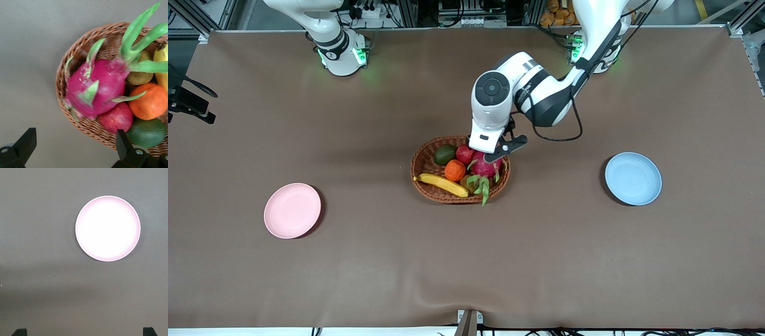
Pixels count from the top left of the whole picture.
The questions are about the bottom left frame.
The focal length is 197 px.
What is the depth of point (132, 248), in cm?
59.2
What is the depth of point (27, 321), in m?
0.653
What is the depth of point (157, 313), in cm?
63.7
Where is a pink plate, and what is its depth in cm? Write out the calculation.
Location: (108, 229)
Opposite edges: (75, 228), (140, 228)
Apparent size = 140 - 75 = 65 px
True size ≈ 19.5 cm
Distance = focal length * true size / apparent size = 197 * 19.5 / 65 = 59.1 cm
